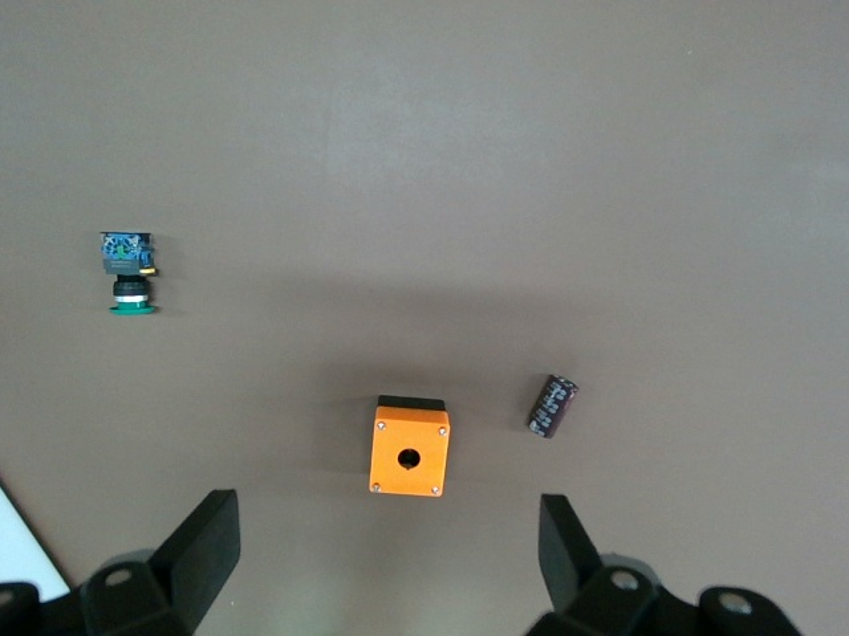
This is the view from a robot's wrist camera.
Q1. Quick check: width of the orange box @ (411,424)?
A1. Approximately 7.1 cm.

